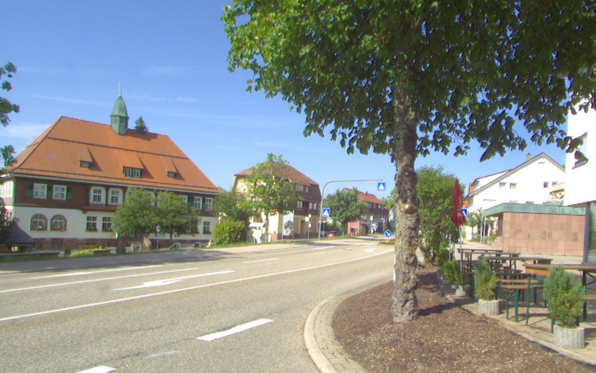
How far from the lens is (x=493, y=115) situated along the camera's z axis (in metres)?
7.21

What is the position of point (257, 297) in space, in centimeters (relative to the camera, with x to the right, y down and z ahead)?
(-89, 235, 973)

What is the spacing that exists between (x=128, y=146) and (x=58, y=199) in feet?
43.9

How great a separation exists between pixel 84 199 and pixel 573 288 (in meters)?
62.6

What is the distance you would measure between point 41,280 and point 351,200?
44.8 metres

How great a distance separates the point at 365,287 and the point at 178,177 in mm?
61162

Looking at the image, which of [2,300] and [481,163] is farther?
[2,300]

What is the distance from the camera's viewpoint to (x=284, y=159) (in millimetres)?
33577

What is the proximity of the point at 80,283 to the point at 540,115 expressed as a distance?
425 inches

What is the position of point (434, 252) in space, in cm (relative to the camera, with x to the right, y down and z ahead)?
(503, 233, 1586)

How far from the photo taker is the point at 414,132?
21.1ft

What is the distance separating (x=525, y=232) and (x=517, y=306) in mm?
26727

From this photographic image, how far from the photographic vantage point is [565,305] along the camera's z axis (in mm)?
4489

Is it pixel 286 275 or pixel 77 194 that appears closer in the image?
pixel 286 275

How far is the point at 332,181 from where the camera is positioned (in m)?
44.9

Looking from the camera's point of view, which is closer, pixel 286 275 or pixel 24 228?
pixel 286 275

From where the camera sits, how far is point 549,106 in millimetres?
6856

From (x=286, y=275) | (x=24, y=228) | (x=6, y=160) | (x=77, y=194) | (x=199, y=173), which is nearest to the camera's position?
(x=286, y=275)

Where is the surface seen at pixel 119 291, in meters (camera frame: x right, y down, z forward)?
(-4.08, 2.32, 10.31)

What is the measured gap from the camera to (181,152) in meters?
73.2

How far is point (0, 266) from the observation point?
47.7ft

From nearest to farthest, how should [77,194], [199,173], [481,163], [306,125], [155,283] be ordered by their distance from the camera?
1. [481,163]
2. [306,125]
3. [155,283]
4. [77,194]
5. [199,173]

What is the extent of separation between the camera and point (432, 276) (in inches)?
500
